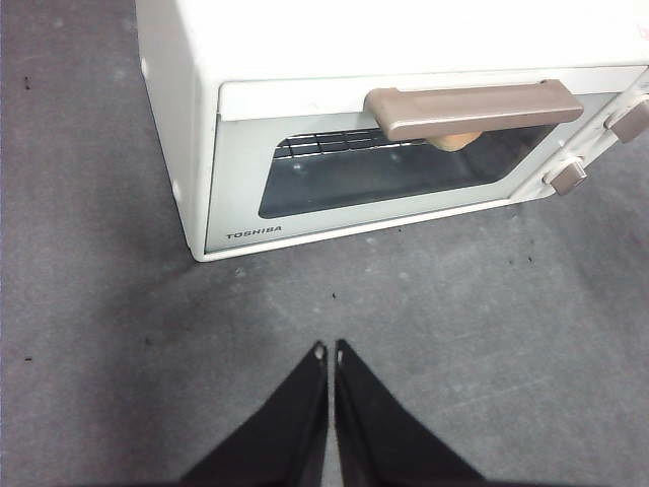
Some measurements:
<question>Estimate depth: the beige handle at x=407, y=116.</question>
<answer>~8.8 in.</answer>
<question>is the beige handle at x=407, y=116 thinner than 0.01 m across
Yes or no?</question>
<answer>No.</answer>
